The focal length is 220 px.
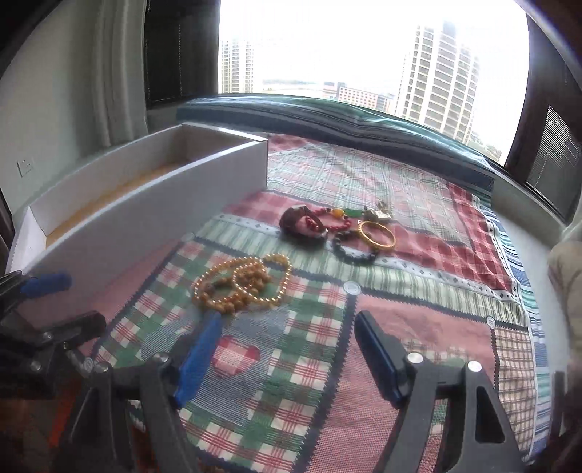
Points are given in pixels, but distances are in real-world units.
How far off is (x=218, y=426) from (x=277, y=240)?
0.249 metres

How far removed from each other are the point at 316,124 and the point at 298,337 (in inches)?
24.38

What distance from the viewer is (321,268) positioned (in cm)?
28.8

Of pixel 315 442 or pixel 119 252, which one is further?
pixel 119 252

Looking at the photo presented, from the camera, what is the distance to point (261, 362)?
0.643 ft

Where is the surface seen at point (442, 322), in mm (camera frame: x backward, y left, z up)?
(-231, -205, -94)

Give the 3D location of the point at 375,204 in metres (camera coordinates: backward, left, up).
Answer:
(-0.414, -0.176, 0.092)

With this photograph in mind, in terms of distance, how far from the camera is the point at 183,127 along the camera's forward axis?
47.4cm

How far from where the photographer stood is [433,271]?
0.968 feet

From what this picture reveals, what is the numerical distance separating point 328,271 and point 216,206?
205 millimetres

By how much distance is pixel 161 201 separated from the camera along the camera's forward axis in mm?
259

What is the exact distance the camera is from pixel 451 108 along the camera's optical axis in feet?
1.686

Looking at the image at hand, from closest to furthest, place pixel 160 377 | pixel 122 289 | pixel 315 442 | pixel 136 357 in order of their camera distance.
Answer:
pixel 160 377 → pixel 315 442 → pixel 136 357 → pixel 122 289

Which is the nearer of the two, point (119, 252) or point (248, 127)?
point (119, 252)

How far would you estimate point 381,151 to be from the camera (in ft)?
1.915

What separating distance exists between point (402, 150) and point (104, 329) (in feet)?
2.580

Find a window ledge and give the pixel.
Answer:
(327, 113)

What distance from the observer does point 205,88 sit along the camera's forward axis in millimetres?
730
